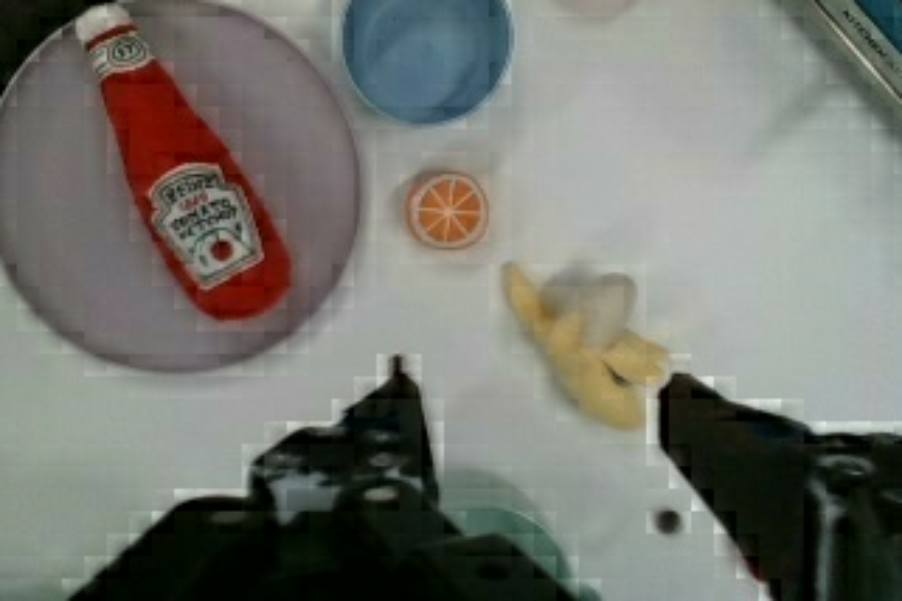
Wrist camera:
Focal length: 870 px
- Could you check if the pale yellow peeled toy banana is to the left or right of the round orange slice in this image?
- Right
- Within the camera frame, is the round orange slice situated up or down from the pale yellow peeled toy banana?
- Up
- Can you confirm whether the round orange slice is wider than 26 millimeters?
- Yes
